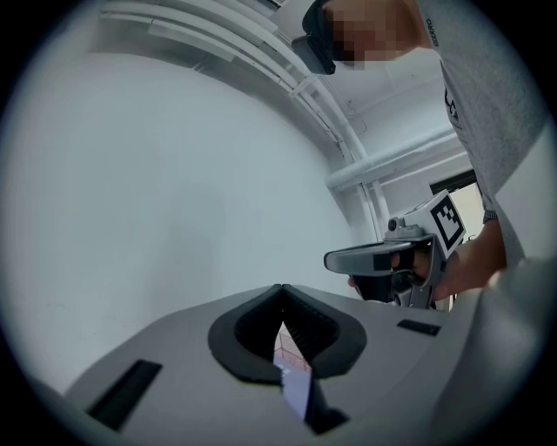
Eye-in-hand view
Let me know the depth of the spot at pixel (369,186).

1.335 meters

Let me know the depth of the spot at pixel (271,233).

0.671 meters

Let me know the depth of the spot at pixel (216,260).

0.452 meters

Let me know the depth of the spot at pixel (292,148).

1.075 meters

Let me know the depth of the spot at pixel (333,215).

1.256 meters

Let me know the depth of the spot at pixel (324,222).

1.085 meters

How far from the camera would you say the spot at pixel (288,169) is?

0.939 meters

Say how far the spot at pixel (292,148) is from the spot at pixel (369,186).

1.000 meters

